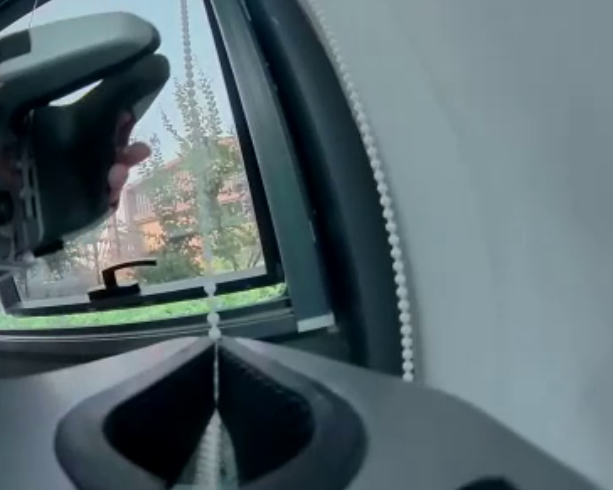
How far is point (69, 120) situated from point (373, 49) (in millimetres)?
200

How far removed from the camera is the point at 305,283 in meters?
0.221

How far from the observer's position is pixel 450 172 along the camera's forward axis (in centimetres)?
13.0

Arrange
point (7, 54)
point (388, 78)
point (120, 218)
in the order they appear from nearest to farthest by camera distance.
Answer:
point (7, 54) < point (388, 78) < point (120, 218)

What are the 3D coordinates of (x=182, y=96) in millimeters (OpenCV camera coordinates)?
(-214, -277, 382)

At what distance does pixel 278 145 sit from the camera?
221mm

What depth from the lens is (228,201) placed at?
1.415 ft

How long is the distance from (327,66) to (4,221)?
0.252 meters

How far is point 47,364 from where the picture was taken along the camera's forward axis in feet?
0.571

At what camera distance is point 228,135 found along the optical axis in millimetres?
411

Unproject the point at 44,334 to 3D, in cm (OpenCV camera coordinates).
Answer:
(-27.1, 11.3, 17.7)

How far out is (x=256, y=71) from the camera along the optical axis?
21.9cm

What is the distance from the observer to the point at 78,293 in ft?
1.283

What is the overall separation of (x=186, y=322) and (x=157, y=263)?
10.41 inches

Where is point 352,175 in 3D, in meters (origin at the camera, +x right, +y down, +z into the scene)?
(0.036, -0.051, 0.195)

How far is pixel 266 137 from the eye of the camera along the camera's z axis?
0.219 meters

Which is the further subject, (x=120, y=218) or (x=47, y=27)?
(x=120, y=218)

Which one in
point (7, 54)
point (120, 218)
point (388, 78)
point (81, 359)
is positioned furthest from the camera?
point (120, 218)

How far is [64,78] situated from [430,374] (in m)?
0.283

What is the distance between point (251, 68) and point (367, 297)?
0.771 ft

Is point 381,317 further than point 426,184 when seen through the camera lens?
Yes

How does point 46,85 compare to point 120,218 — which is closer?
point 46,85

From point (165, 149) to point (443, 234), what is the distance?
0.444 meters
